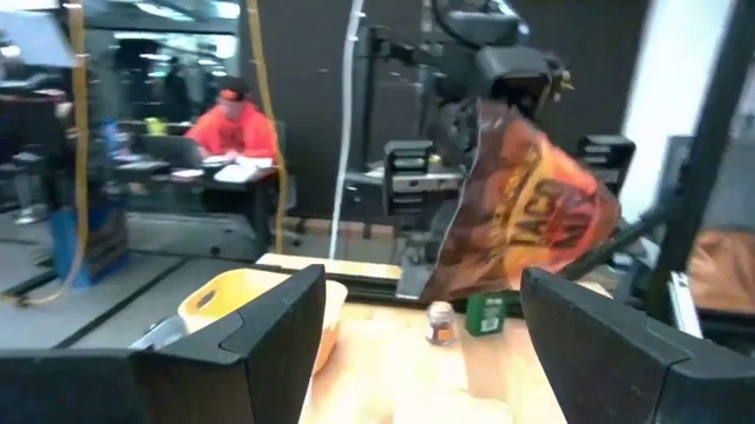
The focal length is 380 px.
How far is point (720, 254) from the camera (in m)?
1.34
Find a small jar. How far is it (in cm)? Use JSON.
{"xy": [441, 310], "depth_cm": 60.1}
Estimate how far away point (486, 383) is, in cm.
53.1
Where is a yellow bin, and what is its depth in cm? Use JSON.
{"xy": [240, 284], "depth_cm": 62.1}
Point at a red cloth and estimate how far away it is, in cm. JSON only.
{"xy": [242, 134], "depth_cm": 297.4}
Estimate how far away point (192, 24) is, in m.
3.47
